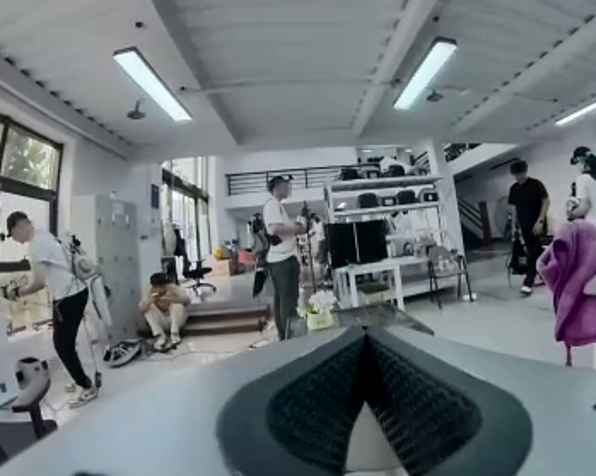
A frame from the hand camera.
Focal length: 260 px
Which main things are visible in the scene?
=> People, lockers, shelves, chairs, ceiling lights, windows, purple fabric and a gripper.
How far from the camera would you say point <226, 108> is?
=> That's 3.24 m.
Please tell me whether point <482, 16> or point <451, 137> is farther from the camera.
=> Point <451, 137> is further away.
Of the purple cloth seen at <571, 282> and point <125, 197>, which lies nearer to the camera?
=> The nearer one is the purple cloth seen at <571, 282>.
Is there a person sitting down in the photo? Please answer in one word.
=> Yes
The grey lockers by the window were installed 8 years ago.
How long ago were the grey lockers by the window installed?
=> The grey lockers by the window were installed 8 years ago.
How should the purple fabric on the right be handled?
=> Grasp it gently by a fold and lift it slowly so that it does not snag.
